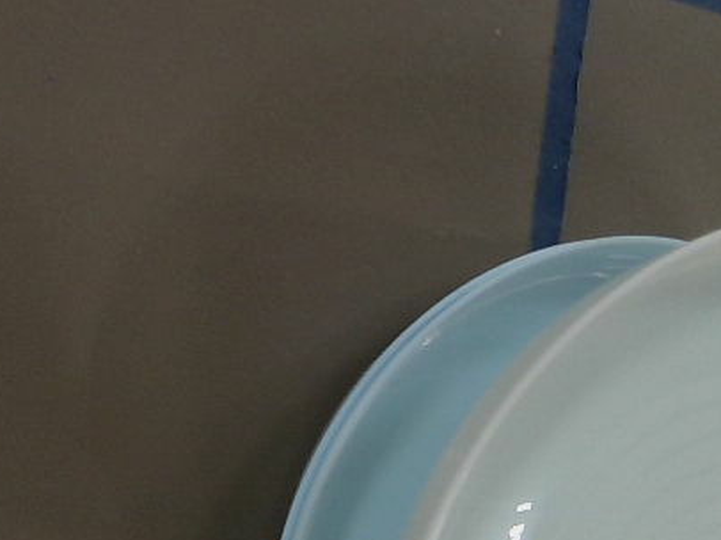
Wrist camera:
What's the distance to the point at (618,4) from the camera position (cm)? 24.4 centimeters
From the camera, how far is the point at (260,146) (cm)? 20.1 centimeters
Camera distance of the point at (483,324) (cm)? 20.8 centimeters
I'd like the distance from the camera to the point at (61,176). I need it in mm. 183 millimeters
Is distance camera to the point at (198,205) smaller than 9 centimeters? No
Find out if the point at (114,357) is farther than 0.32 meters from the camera No
